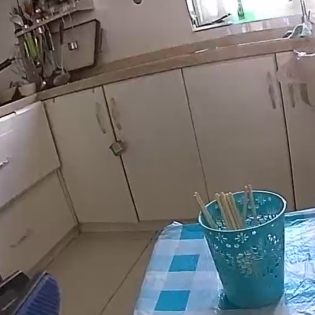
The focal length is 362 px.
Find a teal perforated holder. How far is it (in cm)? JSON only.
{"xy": [246, 251], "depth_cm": 50.0}
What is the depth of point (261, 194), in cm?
58.8
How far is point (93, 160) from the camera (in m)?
1.62
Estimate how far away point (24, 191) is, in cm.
141.7
